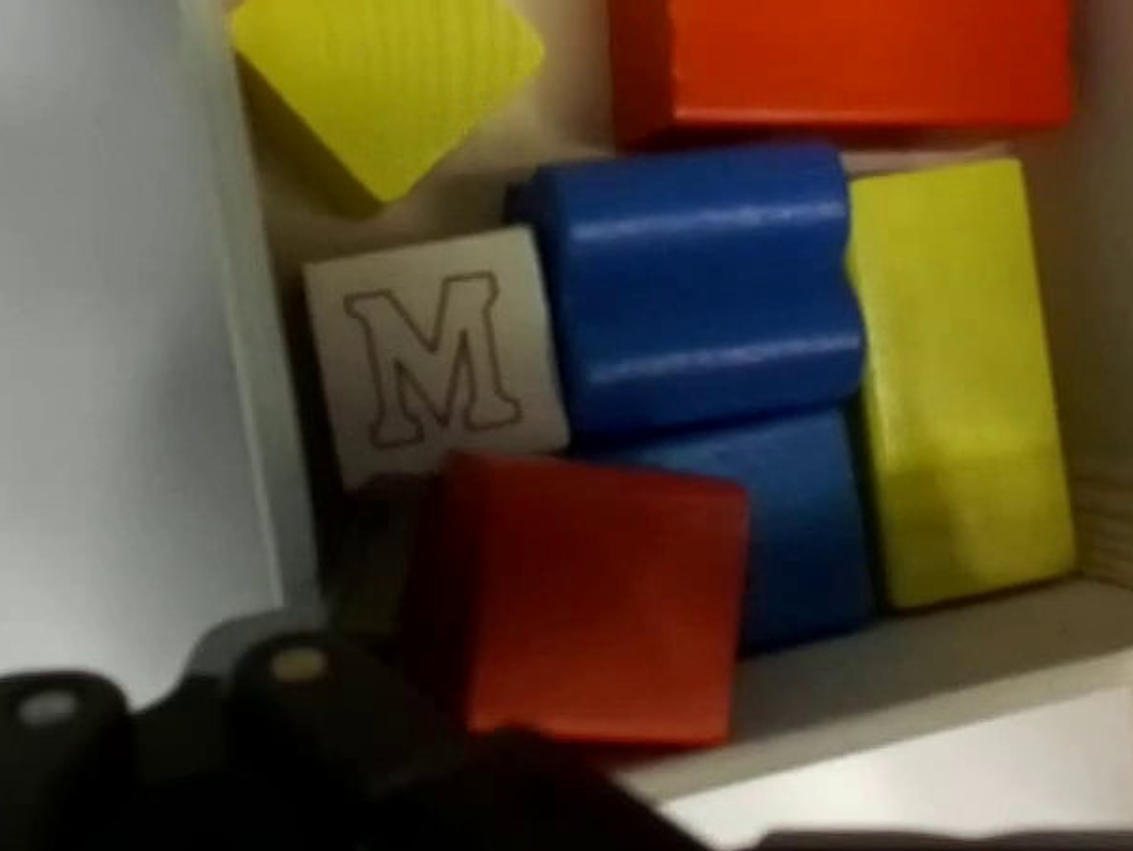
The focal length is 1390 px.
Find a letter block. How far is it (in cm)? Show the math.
Position in the image: (432, 355)
Opposite edges: (318, 378), (549, 336)
Size in pixels = sqrt((549 - 318)^2 + (378 - 336)^2) = 235 px
Real size ≈ 3.1 cm
Distance from the camera = focal length * real size / size in pixels = 1390 * 3.1 / 235 = 18.3 cm
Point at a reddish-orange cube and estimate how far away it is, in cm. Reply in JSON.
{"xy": [607, 599], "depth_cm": 16.0}
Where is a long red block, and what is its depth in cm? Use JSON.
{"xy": [857, 21], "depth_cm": 19.1}
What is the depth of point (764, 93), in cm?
18.8
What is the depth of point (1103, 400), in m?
0.20
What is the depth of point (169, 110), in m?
0.20
